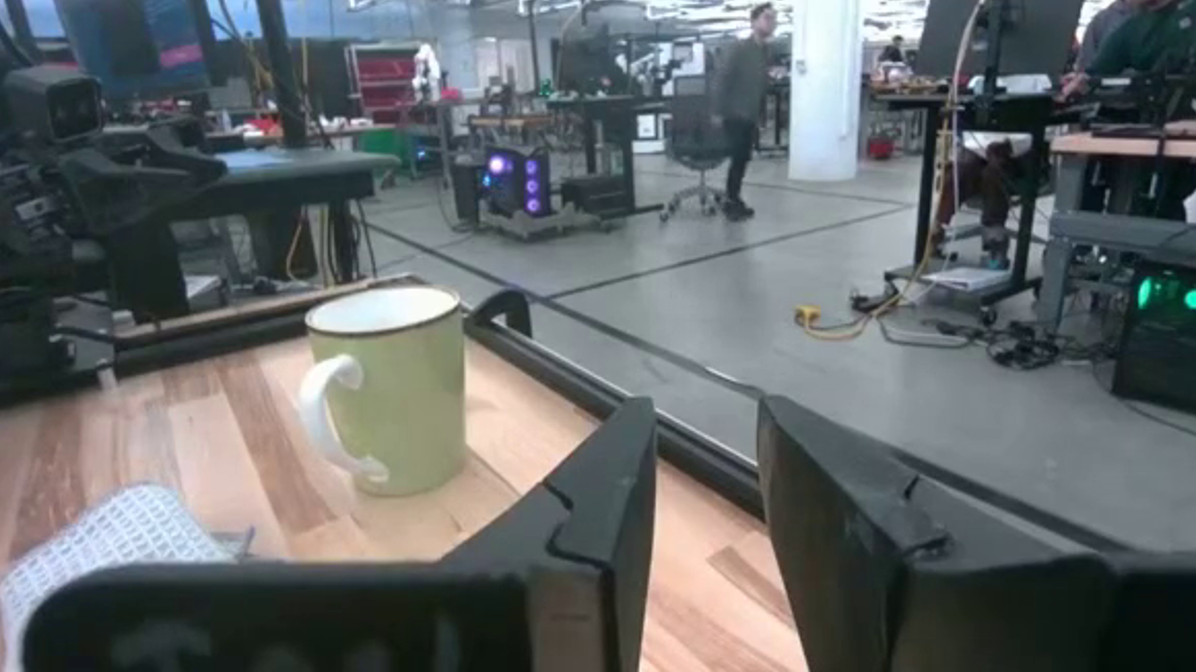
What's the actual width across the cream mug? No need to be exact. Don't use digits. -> four inches
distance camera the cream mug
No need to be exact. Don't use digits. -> sixteen inches
